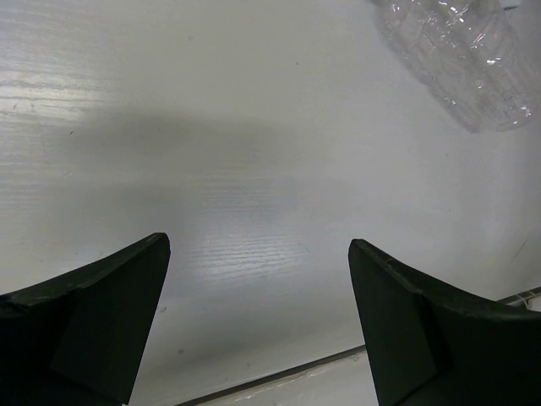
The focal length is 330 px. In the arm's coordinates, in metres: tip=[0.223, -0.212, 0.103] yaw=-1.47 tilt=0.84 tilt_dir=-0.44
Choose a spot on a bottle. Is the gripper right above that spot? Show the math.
Bottle: pixel (459, 46)
Going straight down, the gripper lands at: (196, 208)
Gap right in the picture ≈ 0.260 m
Gap up in the picture ≈ 0.139 m
Picture right, in the arm's axes = (cos(yaw), sin(yaw)) = (cos(-1.47), sin(-1.47)) = (0.101, -0.995)
Picture up, in the arm's axes = (-sin(yaw), cos(yaw)) = (0.995, 0.101)
Move = gap right × picture right + gap up × picture up = 0.260 × (0.101, -0.995) + 0.139 × (0.995, 0.101) = (0.165, -0.245) m
Target = tip + move = (0.223, -0.212) + (0.165, -0.245) = (0.388, -0.457) m
Distance to move = √(0.165² + (-0.245)²) = 0.295 m
Lined up (within 0.02 m)? 0.295 ≥ 0.02, so no
